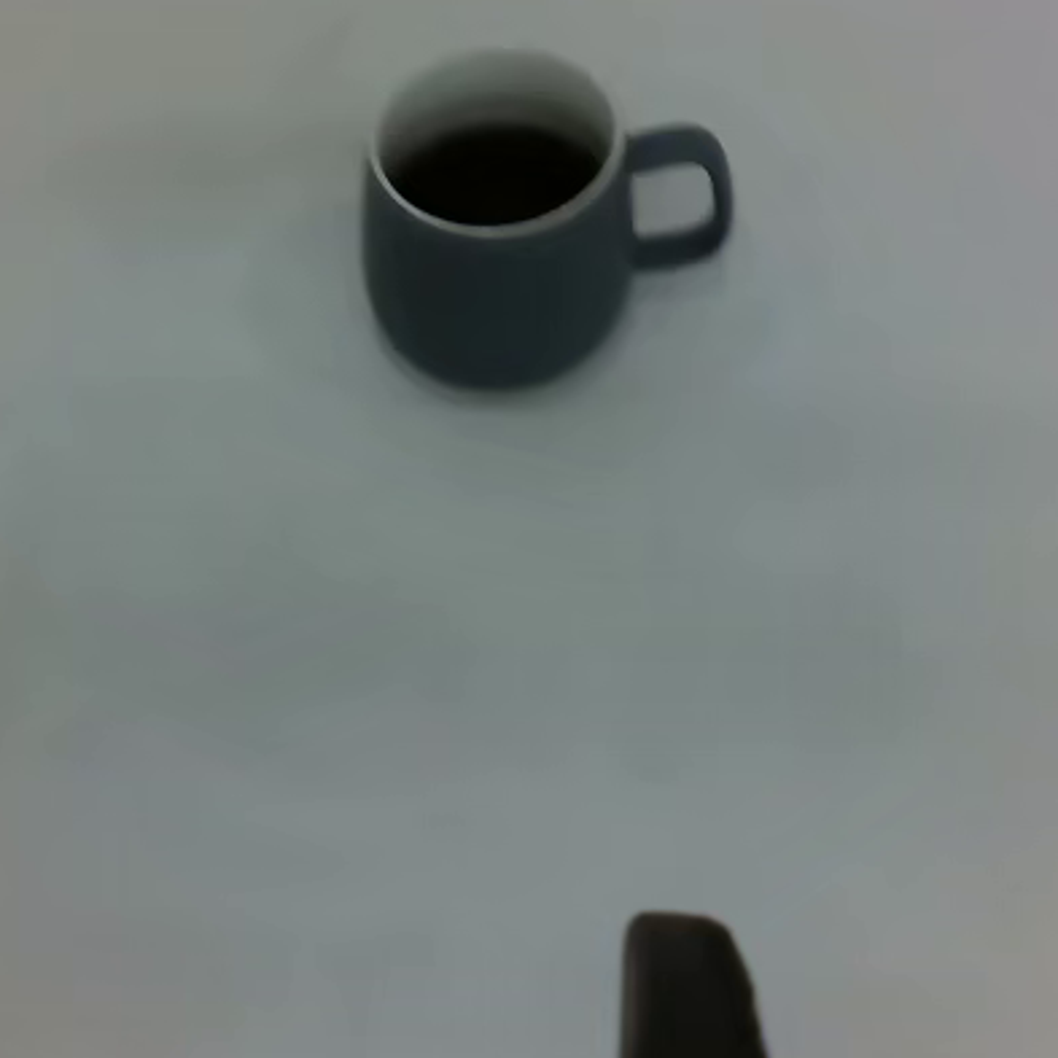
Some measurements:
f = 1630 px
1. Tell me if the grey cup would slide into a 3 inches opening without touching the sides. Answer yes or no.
no
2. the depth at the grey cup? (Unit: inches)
21.4
